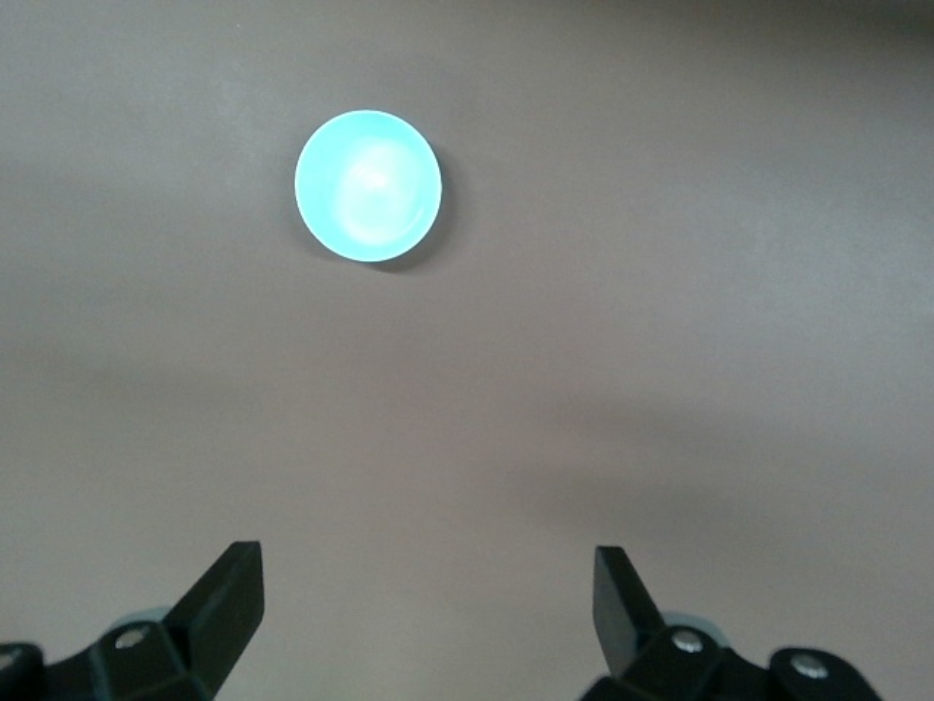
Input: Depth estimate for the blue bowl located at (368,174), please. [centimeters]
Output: About 49.2 cm.
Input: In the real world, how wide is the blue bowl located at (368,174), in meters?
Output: Probably around 0.121 m.
